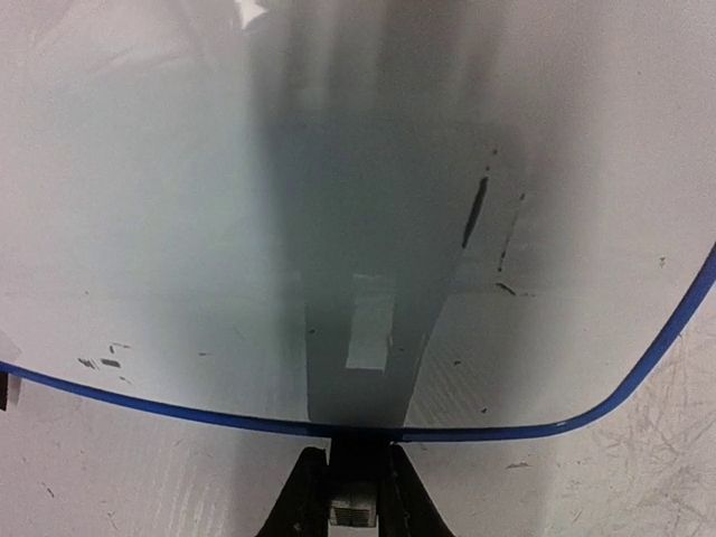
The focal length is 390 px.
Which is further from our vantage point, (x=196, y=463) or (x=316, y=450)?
(x=196, y=463)

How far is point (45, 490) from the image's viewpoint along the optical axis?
0.108 m

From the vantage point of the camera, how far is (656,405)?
10.5cm

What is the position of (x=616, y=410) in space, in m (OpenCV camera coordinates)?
(0.093, 0.049, 0.106)

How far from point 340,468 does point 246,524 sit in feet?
0.166

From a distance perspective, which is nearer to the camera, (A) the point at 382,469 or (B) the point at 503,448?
(A) the point at 382,469

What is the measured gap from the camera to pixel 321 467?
0.282 feet

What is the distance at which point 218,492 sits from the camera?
0.108 meters

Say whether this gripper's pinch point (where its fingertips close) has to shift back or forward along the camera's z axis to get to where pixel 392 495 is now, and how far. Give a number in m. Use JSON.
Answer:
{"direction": "back", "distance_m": 0.020}

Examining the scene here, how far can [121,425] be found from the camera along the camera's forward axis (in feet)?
0.383

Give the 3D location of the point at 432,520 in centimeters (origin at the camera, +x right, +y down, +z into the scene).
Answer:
(1.5, 4.7, 6.0)

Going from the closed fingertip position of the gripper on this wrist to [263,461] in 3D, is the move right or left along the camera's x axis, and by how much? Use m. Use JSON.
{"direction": "left", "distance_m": 0.030}

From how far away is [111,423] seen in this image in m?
0.117

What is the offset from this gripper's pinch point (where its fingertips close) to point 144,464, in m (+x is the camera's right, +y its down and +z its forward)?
(-0.075, 0.018, 0.018)

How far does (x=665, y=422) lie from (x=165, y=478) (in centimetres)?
18.2

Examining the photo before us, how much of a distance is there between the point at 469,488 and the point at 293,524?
68 mm

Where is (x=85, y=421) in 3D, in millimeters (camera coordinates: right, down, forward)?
(-102, 59, 118)

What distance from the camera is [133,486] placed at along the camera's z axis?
109 millimetres

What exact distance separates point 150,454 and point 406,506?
0.096 m

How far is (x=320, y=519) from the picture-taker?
0.080 meters

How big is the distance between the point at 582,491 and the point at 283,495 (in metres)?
0.101

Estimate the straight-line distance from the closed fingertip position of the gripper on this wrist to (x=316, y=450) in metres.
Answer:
0.013

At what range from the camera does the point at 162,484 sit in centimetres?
11.0

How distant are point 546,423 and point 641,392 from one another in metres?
0.044
